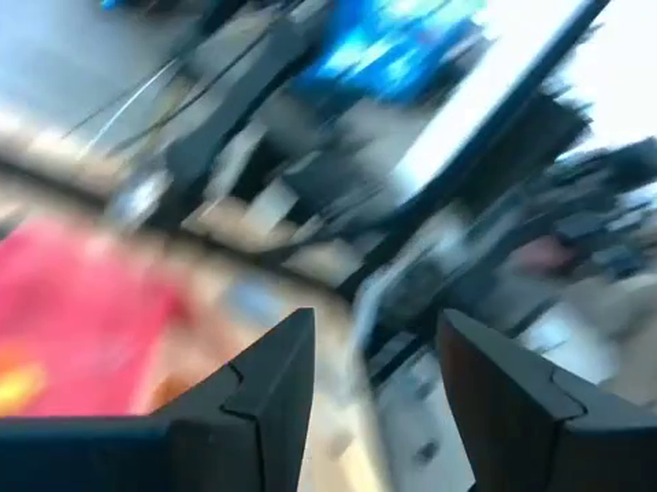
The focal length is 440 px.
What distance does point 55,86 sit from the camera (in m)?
2.360

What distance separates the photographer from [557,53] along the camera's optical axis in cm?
60.0

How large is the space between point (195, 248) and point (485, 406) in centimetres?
71.3

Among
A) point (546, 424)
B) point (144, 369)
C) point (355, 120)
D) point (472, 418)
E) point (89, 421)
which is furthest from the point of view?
point (355, 120)

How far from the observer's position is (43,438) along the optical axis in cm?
3.6

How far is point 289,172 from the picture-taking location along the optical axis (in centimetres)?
98.2

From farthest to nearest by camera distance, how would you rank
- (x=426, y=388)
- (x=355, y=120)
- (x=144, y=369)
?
1. (x=426, y=388)
2. (x=355, y=120)
3. (x=144, y=369)

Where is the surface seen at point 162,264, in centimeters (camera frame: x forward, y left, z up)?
(67.3, 25.0, -2.8)

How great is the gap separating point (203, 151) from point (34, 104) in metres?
2.021

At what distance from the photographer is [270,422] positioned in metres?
0.064

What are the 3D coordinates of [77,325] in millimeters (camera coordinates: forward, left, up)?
(521, 294, -94)

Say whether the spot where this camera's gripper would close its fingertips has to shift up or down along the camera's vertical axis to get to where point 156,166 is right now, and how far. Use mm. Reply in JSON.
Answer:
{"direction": "up", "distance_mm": 137}

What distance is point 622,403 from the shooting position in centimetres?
6.2

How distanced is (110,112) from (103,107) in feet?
0.182

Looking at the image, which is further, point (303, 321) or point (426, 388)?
point (426, 388)

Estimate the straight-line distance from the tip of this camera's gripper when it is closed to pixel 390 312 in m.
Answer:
0.858

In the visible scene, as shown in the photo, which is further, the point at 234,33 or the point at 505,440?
the point at 234,33

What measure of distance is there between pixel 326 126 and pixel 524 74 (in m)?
0.613

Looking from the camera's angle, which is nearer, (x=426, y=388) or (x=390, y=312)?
(x=390, y=312)

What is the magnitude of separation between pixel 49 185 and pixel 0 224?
0.356 ft

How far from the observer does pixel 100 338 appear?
0.527 metres

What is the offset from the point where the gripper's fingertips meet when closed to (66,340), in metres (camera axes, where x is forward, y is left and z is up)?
(0.391, 0.307, -0.087)

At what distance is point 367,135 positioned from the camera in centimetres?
133.4

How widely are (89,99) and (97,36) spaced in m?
0.976

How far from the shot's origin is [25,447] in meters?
0.036

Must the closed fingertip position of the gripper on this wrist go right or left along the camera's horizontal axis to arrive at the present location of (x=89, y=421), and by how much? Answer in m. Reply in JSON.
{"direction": "left", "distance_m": 0.032}

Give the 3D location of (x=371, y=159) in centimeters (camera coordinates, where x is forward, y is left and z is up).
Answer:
(140.0, -13.7, 27.4)
